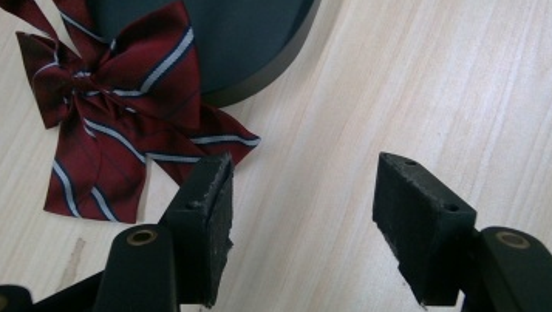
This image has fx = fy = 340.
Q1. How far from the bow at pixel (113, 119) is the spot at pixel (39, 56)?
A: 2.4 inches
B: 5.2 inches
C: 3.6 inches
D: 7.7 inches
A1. A

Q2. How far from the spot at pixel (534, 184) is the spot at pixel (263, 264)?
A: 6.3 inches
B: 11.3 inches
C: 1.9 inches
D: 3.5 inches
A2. A

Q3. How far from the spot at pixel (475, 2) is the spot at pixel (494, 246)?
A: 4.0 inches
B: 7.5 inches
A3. B

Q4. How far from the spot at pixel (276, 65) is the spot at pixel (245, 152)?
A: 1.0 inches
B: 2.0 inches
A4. B

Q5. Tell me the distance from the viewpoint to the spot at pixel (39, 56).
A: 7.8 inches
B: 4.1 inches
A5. A

